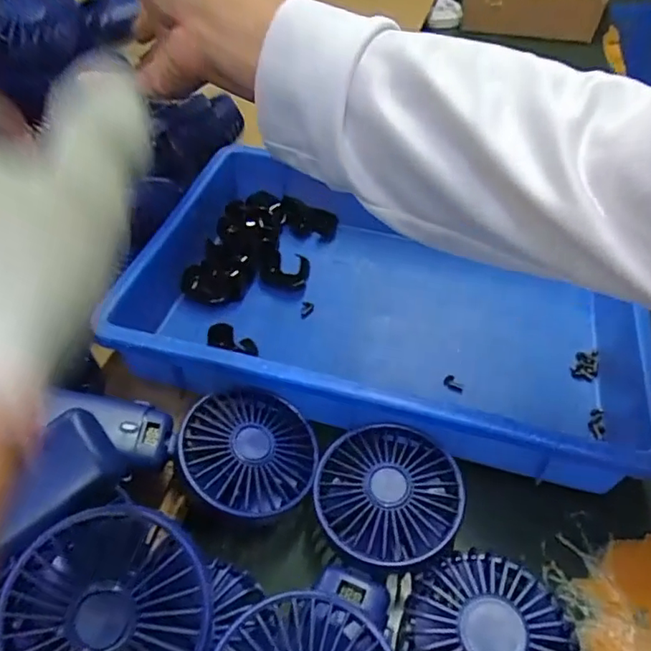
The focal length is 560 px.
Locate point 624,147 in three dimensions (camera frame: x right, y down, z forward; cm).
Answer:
(12.4, -7.4, 23.2)

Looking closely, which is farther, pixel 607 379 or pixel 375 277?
pixel 375 277

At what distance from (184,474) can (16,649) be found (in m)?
0.112

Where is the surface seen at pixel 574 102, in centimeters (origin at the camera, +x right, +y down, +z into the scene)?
(11.3, -10.1, 25.2)

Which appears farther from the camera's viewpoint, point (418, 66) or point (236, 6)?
point (236, 6)

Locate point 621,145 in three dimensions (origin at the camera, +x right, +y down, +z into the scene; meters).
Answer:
(0.124, -0.075, 0.233)

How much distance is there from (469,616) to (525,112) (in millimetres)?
245

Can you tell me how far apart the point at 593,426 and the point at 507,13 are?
2.415ft

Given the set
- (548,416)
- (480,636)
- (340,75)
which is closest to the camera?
(480,636)

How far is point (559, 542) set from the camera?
1.140ft

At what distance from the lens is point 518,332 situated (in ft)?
1.476

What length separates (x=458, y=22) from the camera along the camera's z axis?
98.4cm

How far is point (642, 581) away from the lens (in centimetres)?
32.5

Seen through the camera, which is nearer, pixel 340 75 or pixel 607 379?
pixel 340 75

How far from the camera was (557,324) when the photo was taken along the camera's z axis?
44.3 centimetres

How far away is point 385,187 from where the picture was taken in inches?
12.40

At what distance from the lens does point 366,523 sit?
319 millimetres

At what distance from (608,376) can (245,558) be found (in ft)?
0.959

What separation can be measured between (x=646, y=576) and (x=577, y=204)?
9.19 inches

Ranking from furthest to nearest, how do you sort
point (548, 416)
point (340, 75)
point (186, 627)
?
point (548, 416), point (340, 75), point (186, 627)

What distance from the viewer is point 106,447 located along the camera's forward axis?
28.8cm

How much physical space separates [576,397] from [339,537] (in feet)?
0.712

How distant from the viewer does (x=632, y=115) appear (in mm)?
233
